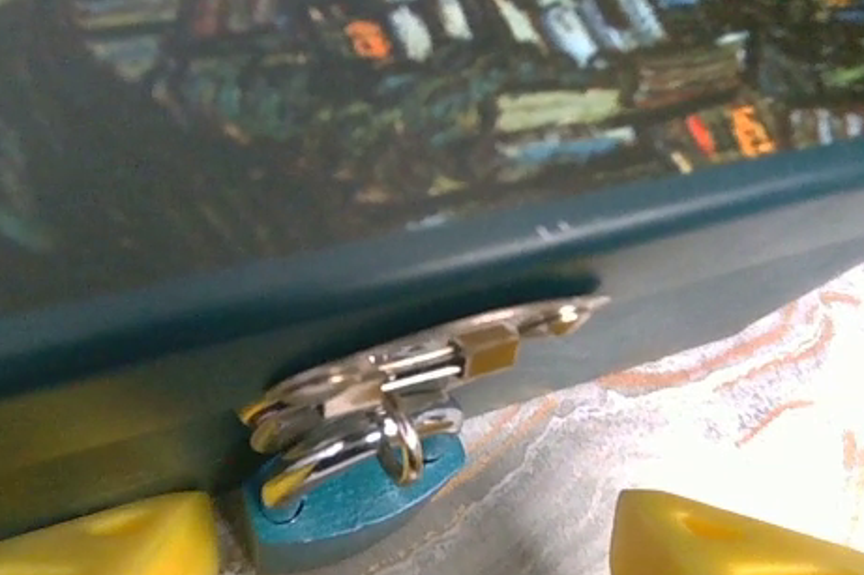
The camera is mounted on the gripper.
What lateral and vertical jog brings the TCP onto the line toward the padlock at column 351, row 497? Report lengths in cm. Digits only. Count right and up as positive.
-0.6, 1.0
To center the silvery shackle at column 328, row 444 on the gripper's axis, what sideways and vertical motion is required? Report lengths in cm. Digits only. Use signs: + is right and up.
-0.8, 2.1
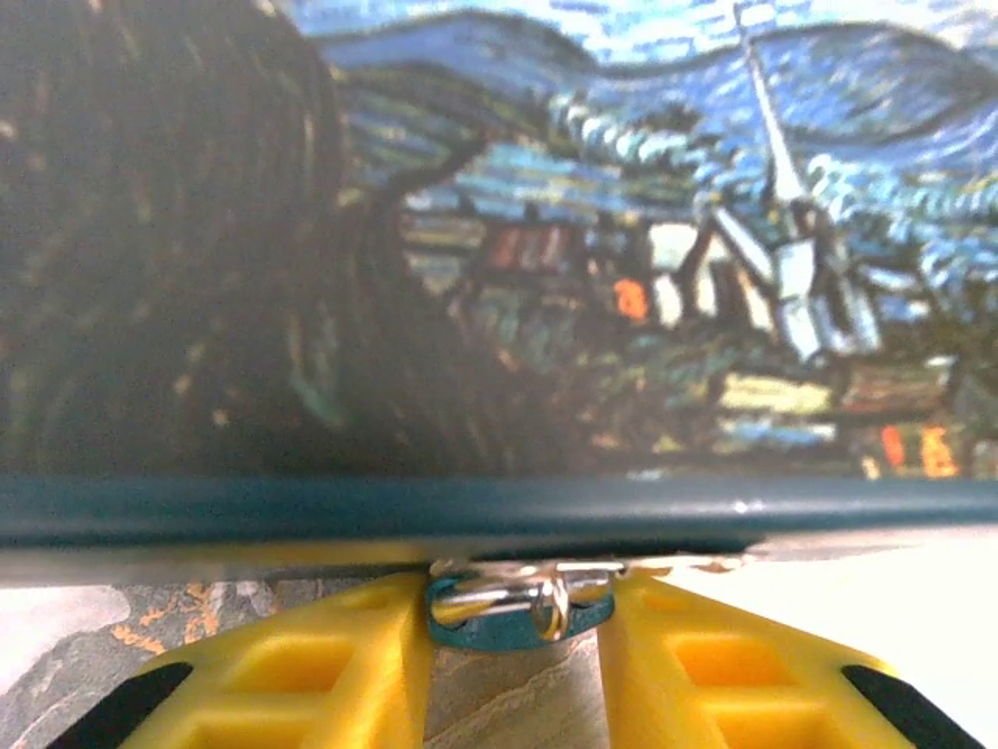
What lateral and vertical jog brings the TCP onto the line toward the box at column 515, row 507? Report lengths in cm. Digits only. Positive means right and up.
0.0, 3.6
